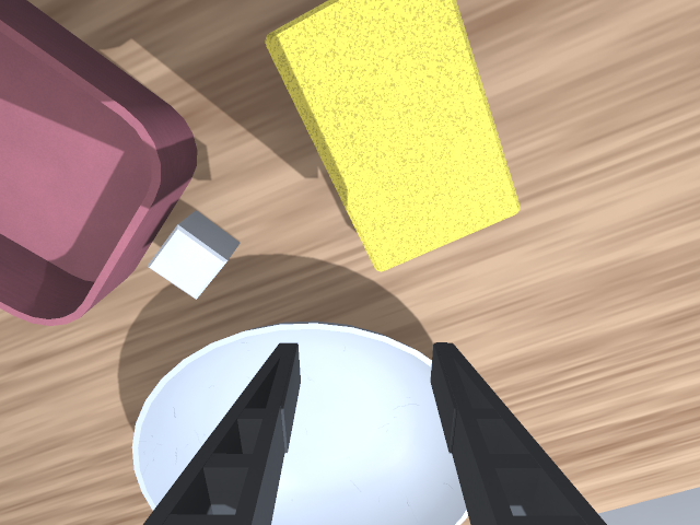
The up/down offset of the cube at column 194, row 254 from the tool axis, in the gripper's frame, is 4 mm up.
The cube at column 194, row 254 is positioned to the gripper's left.
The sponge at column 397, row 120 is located 95 mm from the end effector's fingertips.
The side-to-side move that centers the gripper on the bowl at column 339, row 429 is 12 mm left.
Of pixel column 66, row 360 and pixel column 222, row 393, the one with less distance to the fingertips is pixel column 222, row 393.
